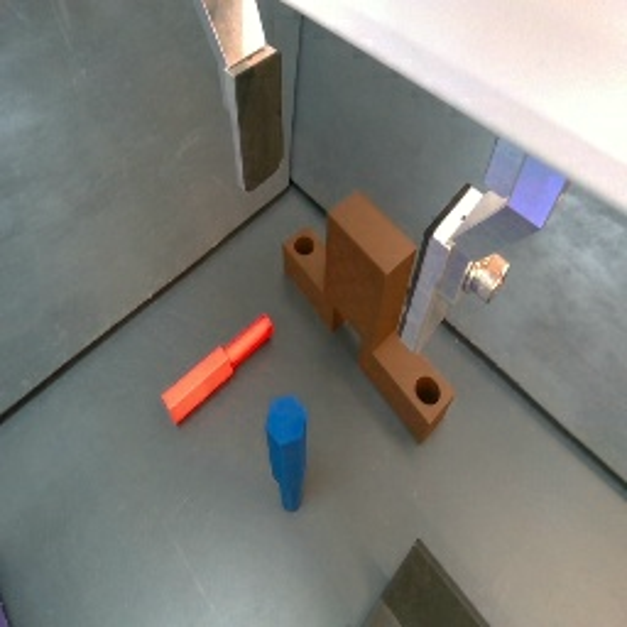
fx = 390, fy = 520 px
Which object lies further away from the lens, the spot at pixel (x=180, y=312) or the spot at pixel (x=361, y=297)?
Answer:
The spot at pixel (x=180, y=312).
Of the spot at pixel (x=557, y=527) and the spot at pixel (x=444, y=131), which sits deeper in the scene?
Answer:
The spot at pixel (x=444, y=131).
What depth would a depth sensor at the camera report for the spot at pixel (x=287, y=23) in centimetres?
Answer:
About 41.8 cm.
In this picture, how far from the camera is the spot at pixel (x=358, y=275) in centimetres?
Answer:
About 27.9 cm.
Camera-to-spot at pixel (x=601, y=400) range in centimetres?
Answer:
About 28.9 cm.
Kindly provide the distance between the spot at pixel (x=180, y=312) and the spot at pixel (x=601, y=400). Give it in centimetres.
Answer:
About 35.5 cm.
